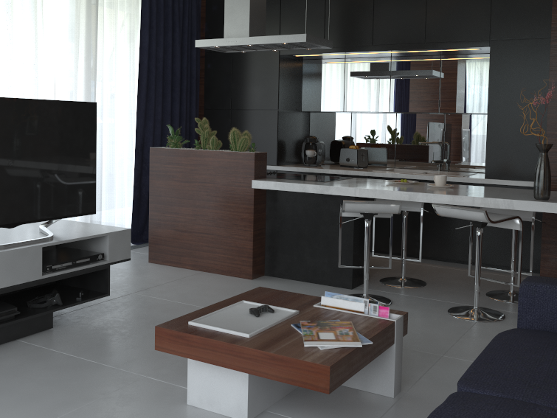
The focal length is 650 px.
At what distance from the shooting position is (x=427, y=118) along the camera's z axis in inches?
251

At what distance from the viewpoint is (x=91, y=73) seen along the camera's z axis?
567 cm

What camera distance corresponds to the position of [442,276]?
524 cm

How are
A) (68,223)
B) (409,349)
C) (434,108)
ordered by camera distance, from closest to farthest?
(409,349)
(68,223)
(434,108)

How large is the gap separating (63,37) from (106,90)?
67 cm

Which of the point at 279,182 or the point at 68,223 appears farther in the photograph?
the point at 279,182

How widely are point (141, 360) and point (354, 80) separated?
4098 mm

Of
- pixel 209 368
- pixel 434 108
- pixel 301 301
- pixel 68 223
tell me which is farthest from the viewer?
pixel 434 108

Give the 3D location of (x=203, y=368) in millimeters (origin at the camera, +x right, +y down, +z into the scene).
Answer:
(-309, 652, 2735)

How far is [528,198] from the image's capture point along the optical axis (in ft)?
13.1

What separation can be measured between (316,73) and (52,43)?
2.68m

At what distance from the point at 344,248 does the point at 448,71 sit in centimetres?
232

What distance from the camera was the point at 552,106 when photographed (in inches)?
198

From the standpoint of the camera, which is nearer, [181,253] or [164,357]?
[164,357]

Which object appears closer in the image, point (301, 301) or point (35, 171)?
point (301, 301)

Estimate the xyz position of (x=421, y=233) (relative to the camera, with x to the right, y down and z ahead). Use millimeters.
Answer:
(1026, 172, 4687)

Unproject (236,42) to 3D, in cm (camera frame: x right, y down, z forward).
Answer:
(-33, -133, 511)

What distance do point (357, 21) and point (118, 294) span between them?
129 inches

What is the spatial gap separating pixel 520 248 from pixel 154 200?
9.41ft

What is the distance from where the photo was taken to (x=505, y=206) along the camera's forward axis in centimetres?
393

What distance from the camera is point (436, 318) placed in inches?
161

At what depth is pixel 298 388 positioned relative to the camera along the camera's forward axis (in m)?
2.98

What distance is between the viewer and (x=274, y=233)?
16.5ft
